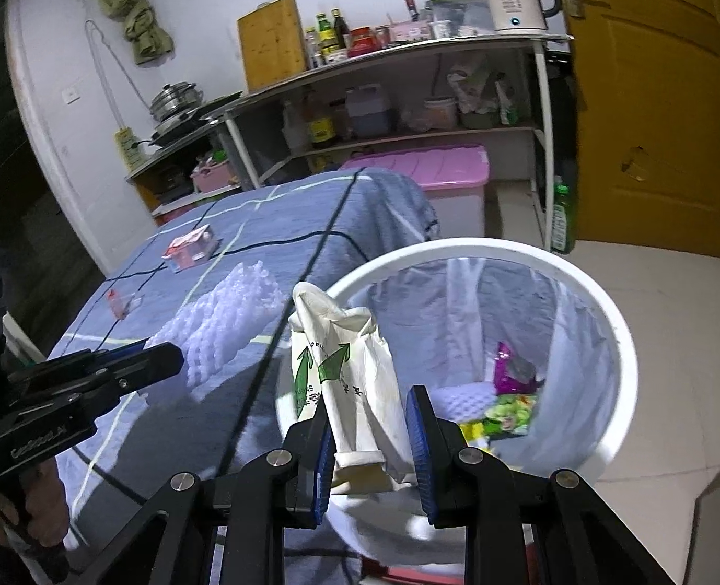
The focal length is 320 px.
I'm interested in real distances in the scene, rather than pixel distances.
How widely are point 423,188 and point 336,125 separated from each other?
1.933 ft

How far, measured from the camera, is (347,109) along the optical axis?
1.095m

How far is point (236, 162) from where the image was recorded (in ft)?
3.445

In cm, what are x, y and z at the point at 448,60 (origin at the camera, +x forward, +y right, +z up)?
(97.0, 32.5, 90.4)

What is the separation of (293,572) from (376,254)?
345mm

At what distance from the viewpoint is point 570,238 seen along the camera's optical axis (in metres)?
0.914

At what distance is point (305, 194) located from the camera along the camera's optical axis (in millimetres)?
468

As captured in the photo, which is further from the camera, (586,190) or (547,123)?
(586,190)

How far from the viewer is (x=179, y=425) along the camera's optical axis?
203mm

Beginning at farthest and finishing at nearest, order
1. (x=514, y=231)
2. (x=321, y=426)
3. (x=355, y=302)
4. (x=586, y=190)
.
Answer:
(x=514, y=231) > (x=586, y=190) > (x=355, y=302) > (x=321, y=426)

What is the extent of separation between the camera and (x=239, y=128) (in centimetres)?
99.9

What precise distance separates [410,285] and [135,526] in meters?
0.278

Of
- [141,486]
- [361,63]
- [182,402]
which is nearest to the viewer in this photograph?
[141,486]

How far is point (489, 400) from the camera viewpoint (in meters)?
0.255

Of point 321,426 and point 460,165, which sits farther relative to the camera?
point 460,165

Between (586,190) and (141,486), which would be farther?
(586,190)

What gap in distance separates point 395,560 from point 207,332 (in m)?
0.169

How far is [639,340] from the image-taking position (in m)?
0.617

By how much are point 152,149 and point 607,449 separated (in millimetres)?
1878

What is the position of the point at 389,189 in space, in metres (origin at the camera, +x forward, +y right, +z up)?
(0.483, 0.045, 0.160)

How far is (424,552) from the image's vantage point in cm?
11.8

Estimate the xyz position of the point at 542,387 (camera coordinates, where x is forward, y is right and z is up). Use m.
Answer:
(0.259, 0.172, -0.087)

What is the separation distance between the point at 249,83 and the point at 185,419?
146.3 centimetres
